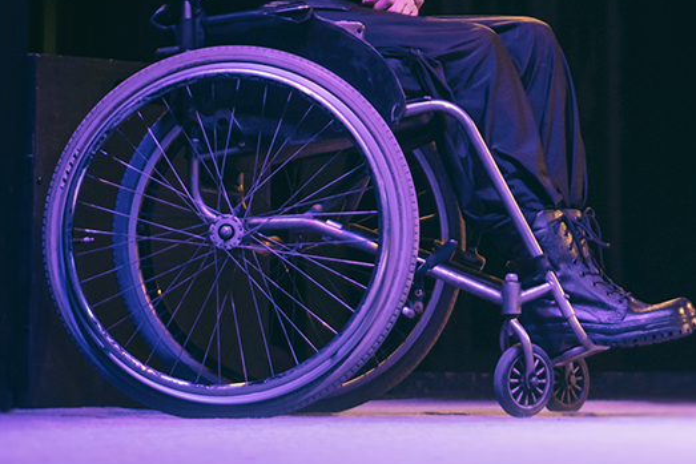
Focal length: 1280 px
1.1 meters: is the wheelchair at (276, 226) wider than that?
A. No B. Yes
A. No
